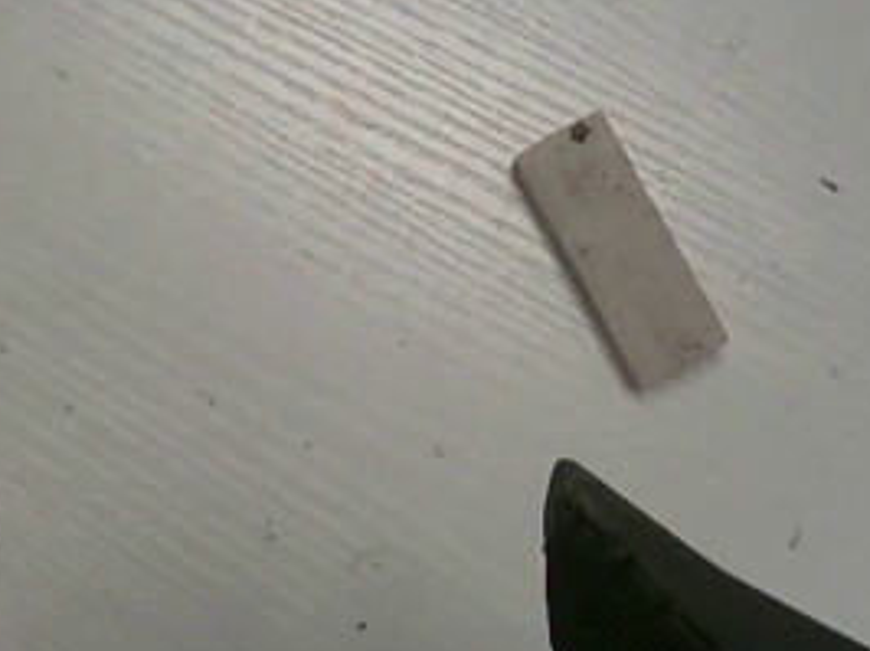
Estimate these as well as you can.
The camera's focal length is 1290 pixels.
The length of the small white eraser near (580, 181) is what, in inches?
2.1
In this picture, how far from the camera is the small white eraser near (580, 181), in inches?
10.2
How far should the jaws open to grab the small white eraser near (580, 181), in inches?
0.8
